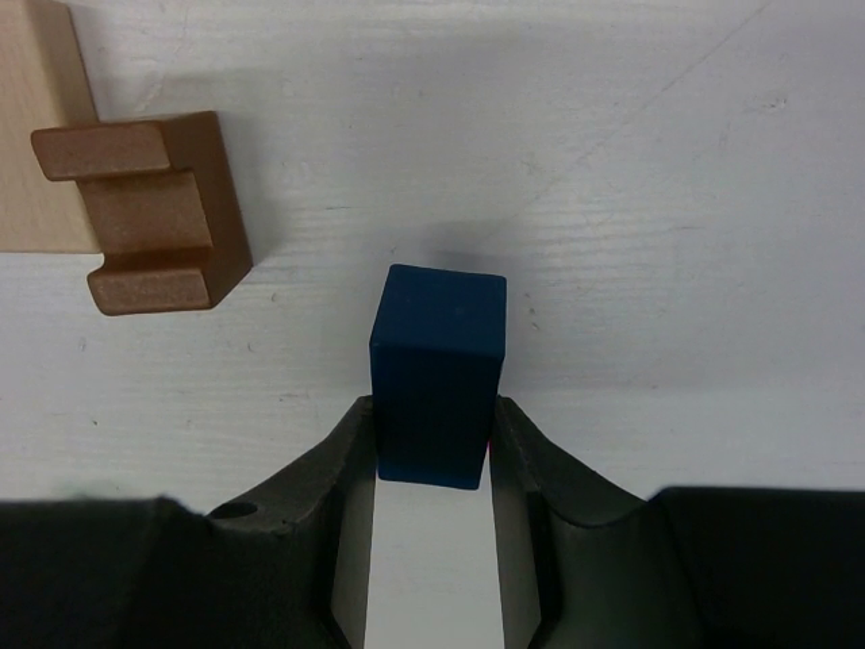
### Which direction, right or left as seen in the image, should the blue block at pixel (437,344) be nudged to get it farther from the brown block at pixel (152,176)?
right

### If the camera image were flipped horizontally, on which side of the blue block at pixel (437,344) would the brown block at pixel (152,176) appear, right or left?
right

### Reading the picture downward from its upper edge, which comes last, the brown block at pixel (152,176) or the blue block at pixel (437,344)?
the blue block

